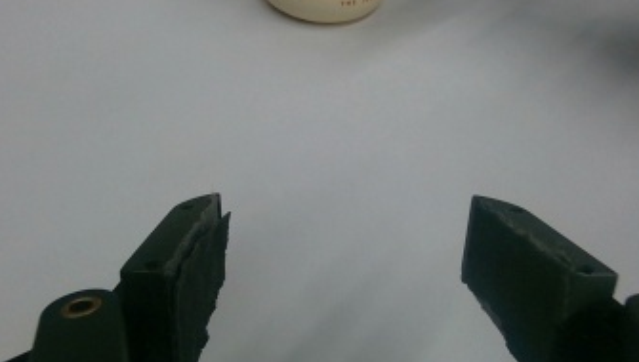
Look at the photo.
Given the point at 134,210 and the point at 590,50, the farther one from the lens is the point at 590,50.
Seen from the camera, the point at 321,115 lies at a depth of 10 inches.
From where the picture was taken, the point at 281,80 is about 11 inches away.
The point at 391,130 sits 10 inches from the camera.
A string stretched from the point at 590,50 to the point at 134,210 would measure 14 inches.
